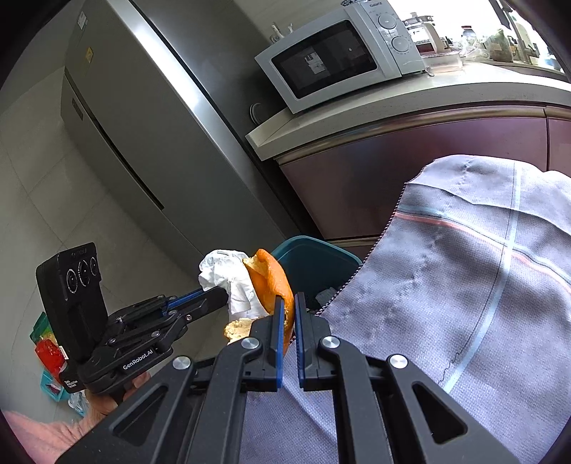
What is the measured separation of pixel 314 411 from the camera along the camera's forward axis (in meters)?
0.128

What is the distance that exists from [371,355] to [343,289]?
74 millimetres

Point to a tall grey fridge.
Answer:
[143, 118]

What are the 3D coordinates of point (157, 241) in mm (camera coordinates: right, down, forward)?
(-784, -32, 1158)

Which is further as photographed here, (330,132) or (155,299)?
(330,132)

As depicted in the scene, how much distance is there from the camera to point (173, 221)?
33.70 inches

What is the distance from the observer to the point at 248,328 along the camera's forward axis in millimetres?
130

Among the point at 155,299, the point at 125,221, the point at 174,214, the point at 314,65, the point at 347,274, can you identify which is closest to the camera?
the point at 155,299

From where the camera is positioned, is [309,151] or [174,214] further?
[174,214]

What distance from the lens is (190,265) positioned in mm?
1203

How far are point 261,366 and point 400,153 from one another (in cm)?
48.0

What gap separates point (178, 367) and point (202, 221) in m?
0.762

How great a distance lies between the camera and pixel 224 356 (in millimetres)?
70

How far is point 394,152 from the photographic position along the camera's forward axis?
0.402m

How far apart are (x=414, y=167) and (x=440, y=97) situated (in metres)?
0.177

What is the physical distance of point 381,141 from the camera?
0.396 m

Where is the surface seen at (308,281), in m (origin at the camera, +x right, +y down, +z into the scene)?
(0.042, 0.067, 0.426)

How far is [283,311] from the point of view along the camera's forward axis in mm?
106
